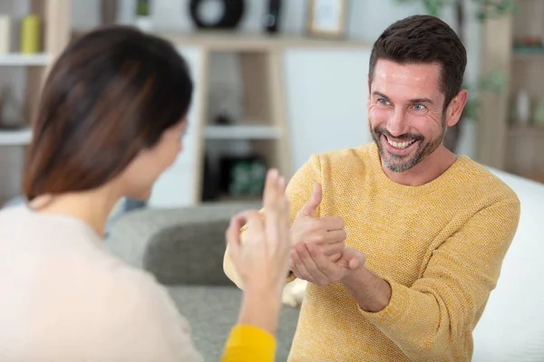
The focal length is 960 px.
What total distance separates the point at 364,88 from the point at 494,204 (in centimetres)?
288

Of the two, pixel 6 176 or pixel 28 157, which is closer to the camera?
pixel 28 157

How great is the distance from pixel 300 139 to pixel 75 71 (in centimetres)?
352

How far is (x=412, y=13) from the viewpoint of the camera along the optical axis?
5172 mm

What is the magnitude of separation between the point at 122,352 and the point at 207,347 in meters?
1.27

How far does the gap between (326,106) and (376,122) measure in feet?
9.37

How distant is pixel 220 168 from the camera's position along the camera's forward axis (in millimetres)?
4758

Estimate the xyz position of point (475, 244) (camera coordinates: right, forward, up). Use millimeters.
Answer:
(361, 1698, -113)

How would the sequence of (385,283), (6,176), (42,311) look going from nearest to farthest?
(42,311) < (385,283) < (6,176)

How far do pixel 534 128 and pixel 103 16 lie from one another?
2.42 m

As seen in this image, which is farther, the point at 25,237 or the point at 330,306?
the point at 330,306

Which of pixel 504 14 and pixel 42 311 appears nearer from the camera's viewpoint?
pixel 42 311

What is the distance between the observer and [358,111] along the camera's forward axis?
4633 mm

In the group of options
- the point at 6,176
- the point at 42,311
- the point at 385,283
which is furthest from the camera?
the point at 6,176

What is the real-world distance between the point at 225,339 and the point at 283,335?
0.15 m

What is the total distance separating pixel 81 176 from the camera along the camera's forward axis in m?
1.11

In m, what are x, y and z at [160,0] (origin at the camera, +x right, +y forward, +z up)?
(-0.56, 4.79, 0.90)

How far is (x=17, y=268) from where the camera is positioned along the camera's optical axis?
1.10 m

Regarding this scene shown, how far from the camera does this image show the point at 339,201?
1.81m

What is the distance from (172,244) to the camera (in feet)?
9.10

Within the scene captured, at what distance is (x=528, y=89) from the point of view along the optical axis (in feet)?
18.0

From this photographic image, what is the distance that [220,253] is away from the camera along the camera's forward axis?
2.84 m

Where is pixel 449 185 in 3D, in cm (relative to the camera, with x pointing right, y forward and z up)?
(33, 179, -1)
